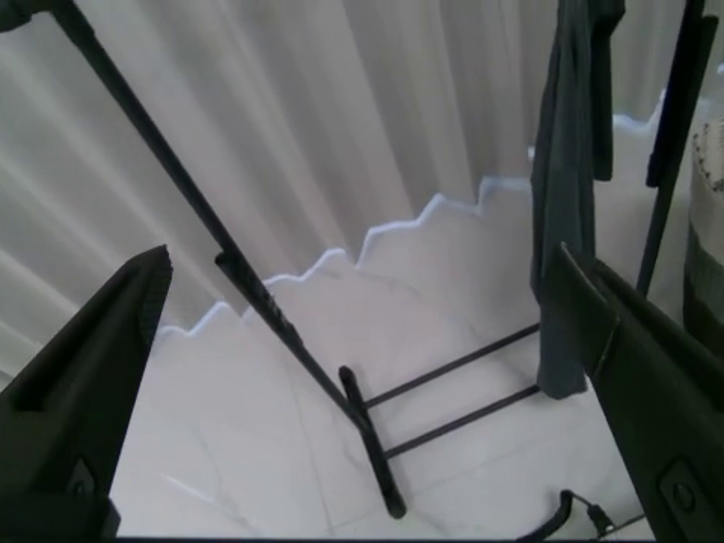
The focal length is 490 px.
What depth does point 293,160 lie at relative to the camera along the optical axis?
1316 millimetres

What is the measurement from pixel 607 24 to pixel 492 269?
86.5 cm

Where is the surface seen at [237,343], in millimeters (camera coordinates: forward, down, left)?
(1510, 228, 394)

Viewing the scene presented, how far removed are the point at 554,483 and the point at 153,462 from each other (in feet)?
3.413

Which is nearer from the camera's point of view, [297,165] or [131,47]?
[131,47]

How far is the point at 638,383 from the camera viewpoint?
164 millimetres

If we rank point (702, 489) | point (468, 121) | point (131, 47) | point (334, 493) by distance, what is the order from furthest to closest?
point (468, 121) > point (334, 493) > point (131, 47) > point (702, 489)

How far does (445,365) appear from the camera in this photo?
1287 millimetres

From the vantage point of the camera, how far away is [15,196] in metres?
1.123

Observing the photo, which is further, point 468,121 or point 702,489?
point 468,121

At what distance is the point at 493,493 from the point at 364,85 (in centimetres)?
100.2

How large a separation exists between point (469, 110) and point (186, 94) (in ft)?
2.484

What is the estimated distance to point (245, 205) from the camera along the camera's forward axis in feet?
4.508

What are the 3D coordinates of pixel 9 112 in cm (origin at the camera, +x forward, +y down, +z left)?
(99.0, -34.8, 76.7)

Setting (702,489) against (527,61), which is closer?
(702,489)

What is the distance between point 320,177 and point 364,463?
0.769m

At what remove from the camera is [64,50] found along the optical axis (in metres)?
0.939

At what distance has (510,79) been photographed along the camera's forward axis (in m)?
1.324

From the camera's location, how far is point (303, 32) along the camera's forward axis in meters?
1.102

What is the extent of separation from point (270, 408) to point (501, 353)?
636mm

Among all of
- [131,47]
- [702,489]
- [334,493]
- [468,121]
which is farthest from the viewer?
[468,121]

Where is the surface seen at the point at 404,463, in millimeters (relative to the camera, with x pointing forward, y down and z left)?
(1161, 456, -99)

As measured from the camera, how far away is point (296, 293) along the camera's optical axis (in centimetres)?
157.0
